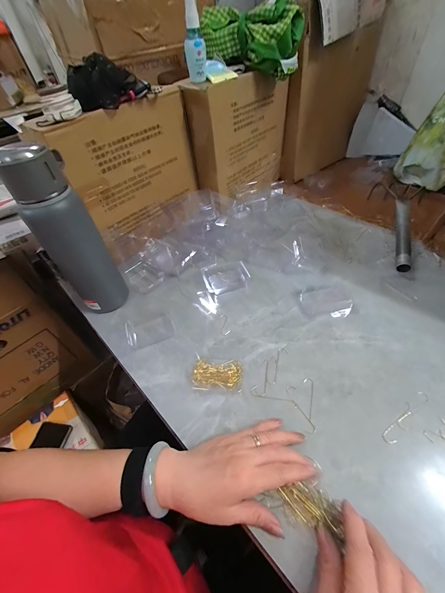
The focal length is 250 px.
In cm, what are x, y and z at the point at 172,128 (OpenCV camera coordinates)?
(-10.5, -35.0, 52.6)

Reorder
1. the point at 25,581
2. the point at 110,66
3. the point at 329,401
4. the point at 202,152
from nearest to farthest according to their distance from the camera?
the point at 25,581, the point at 329,401, the point at 110,66, the point at 202,152

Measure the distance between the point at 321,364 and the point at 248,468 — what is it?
0.187 meters

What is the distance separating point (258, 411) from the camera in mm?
341

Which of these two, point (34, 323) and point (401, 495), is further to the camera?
point (34, 323)

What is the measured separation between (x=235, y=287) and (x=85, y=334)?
0.797 meters

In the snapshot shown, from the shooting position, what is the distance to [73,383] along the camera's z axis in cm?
76.5

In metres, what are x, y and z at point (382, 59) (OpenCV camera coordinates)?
(0.463, -0.686, 0.733)

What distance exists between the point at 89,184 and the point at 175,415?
0.427 m

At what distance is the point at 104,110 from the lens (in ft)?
1.439

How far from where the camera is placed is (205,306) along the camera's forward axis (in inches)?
18.89

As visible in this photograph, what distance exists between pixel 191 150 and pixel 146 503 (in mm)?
642

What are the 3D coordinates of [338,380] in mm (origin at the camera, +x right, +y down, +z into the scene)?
(164, 119, 359)

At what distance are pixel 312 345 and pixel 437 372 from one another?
6.61 inches

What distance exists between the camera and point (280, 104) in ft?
2.095

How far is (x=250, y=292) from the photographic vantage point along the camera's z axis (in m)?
0.491

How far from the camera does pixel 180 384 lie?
377 mm

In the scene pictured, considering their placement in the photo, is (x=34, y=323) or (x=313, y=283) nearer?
(x=313, y=283)

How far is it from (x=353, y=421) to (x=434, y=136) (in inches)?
28.10

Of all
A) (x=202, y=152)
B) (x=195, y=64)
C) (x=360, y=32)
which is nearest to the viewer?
(x=195, y=64)

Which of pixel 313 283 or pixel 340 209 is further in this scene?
pixel 340 209

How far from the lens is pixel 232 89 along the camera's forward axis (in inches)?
20.05

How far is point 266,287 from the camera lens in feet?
1.626
